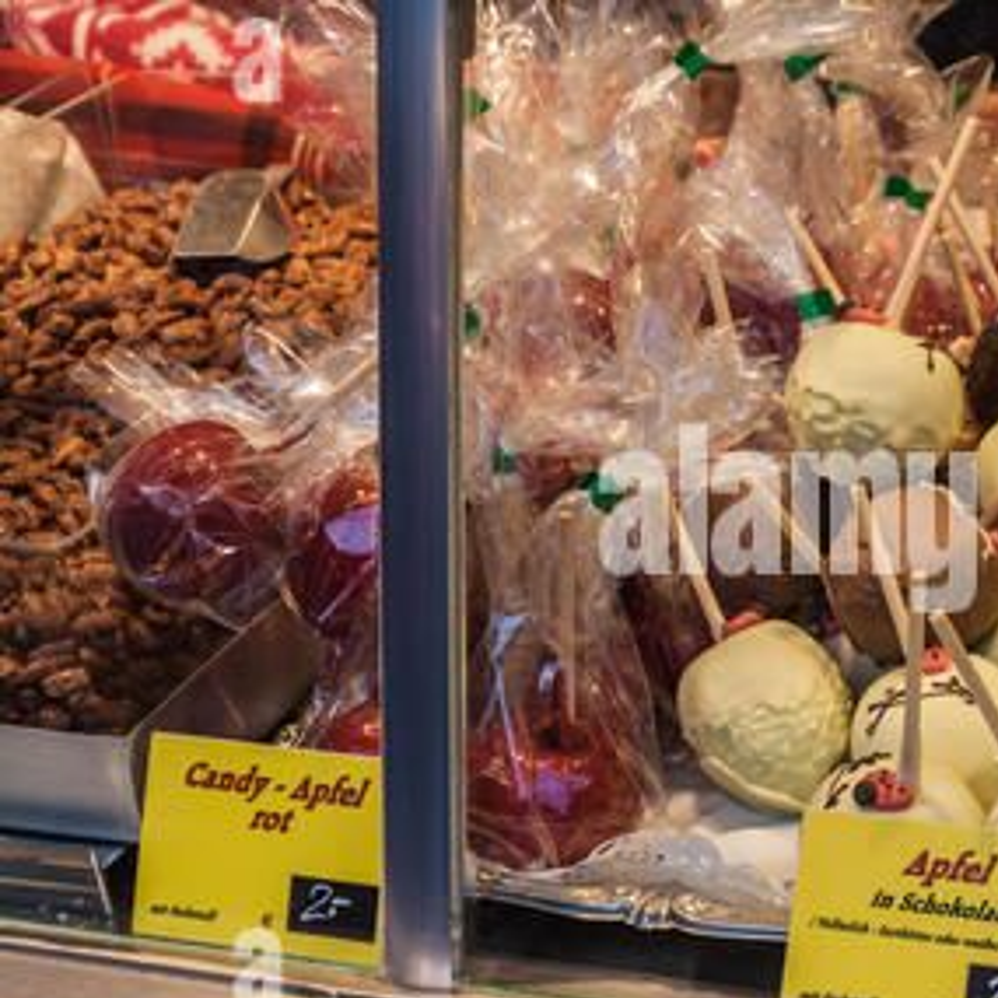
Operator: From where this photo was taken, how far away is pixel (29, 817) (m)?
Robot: It's roughly 1.100 m from the lens.
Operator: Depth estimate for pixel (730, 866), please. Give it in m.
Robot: About 1.025 m from the camera.
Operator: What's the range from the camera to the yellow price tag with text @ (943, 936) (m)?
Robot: It's roughly 0.953 m from the lens.
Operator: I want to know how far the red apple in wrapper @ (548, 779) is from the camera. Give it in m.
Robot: The depth is 1.065 m.
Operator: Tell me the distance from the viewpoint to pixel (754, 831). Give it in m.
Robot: I'd estimate 1.067 m.
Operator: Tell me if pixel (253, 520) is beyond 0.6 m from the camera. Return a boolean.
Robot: true
